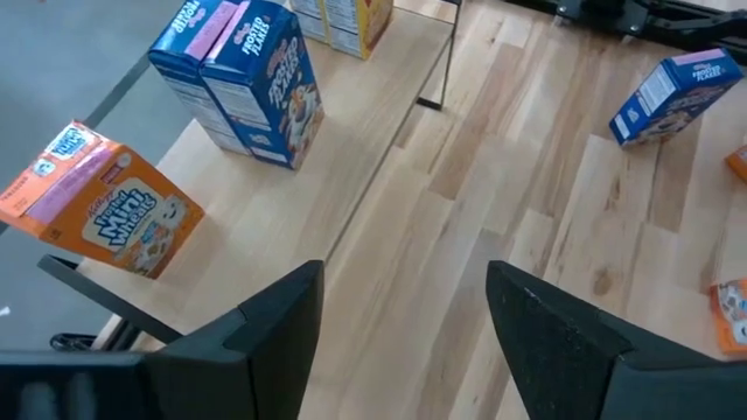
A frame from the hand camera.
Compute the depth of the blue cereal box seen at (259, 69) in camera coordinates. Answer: The blue cereal box seen at (259, 69) sits about 248 mm away.
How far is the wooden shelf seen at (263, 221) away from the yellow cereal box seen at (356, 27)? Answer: That's roughly 205 mm.
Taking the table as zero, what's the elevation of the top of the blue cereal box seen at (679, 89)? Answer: Its top is 122 mm up.
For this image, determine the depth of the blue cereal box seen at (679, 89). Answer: The depth is 405 mm.
